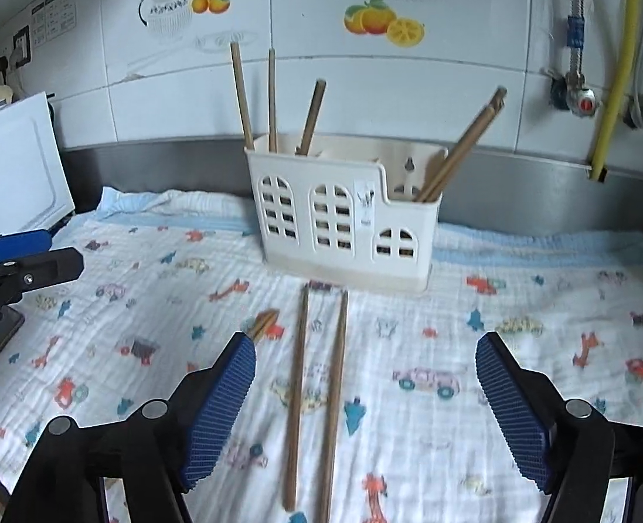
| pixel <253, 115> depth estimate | 480 mm |
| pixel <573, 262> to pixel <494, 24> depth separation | 55 mm |
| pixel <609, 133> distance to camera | 333 mm |
